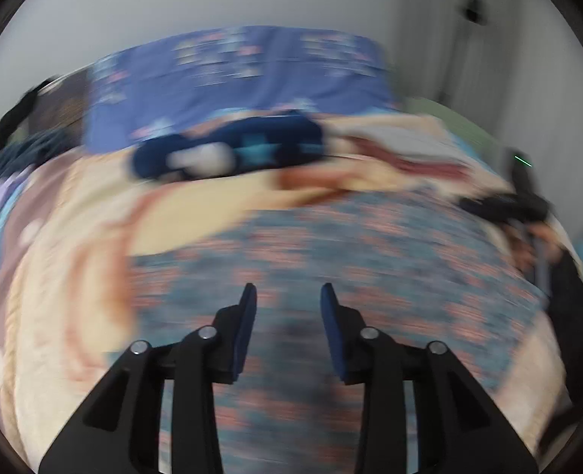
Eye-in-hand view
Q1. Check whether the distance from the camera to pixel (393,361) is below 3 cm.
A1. No.

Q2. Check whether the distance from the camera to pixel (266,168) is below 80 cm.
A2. Yes.

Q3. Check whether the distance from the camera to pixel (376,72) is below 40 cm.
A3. No.

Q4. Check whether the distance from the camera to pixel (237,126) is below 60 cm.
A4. Yes.

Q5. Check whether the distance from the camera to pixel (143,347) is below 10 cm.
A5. Yes.

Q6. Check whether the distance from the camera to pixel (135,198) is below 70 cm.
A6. Yes.

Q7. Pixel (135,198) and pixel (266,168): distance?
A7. The segment joining pixel (135,198) and pixel (266,168) has a length of 22.2 cm.

